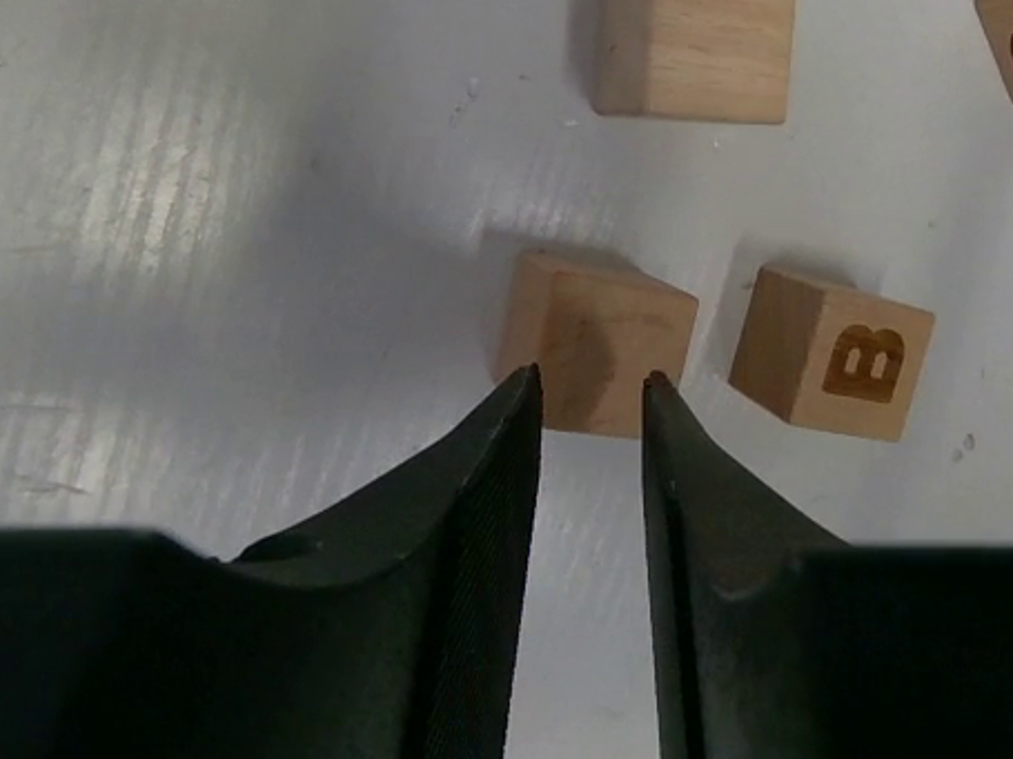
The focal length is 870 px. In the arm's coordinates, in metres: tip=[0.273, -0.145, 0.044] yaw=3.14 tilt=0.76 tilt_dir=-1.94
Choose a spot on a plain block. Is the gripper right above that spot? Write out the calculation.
Plain block: pixel (597, 330)
Where the gripper would land: (569, 370)
Error right in the image ≈ 0.005 m
Error up in the image ≈ 0.007 m
Image right, in the arm's axes = (cos(yaw), sin(yaw)) = (cos(3.14), sin(3.14)) = (-1.000, 0.002)
Image up, in the arm's axes = (-sin(yaw), cos(yaw)) = (-0.002, -1.000)
Move = error right * image right + error up * image up = 0.005 * (-1.000, 0.002) + 0.007 * (-0.002, -1.000) = (-0.005, -0.007) m
New position = tip + move = (0.273, -0.145) + (-0.005, -0.007) = (0.268, -0.152) m
Distance to move = sqrt((-0.005)^2 + (-0.007)^2) = 0.009 m
Lined up (within 0.02 m)? 0.009 < 0.02, so yes
